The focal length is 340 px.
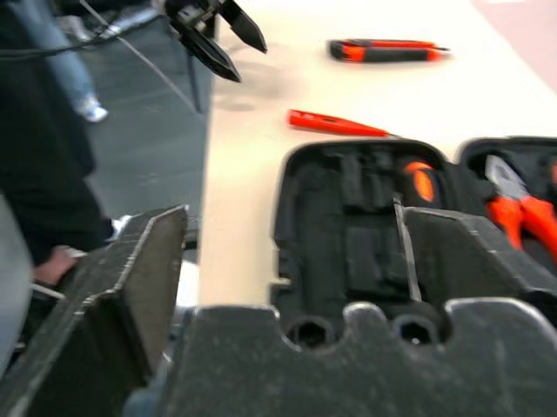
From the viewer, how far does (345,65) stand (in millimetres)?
444

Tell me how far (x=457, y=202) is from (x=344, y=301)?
0.12m

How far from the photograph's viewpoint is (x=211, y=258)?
0.28 meters

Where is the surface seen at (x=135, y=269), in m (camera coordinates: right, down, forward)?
(-0.027, 0.013, 0.067)

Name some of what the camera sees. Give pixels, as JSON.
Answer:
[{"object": "person", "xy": [44, 182]}]

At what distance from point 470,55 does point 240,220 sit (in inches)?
14.61

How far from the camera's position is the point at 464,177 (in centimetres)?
27.8

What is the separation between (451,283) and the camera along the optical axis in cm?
7.8

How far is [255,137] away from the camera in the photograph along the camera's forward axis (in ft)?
1.21

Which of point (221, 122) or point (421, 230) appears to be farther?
point (221, 122)

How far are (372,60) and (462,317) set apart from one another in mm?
450

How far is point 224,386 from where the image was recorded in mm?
43

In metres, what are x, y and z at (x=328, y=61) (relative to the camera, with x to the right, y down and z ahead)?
(0.070, -0.189, 0.454)

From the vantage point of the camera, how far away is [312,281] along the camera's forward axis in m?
0.26

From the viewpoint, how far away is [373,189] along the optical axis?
290 mm

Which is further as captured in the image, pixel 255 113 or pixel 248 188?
pixel 255 113

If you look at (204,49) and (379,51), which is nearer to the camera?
(204,49)
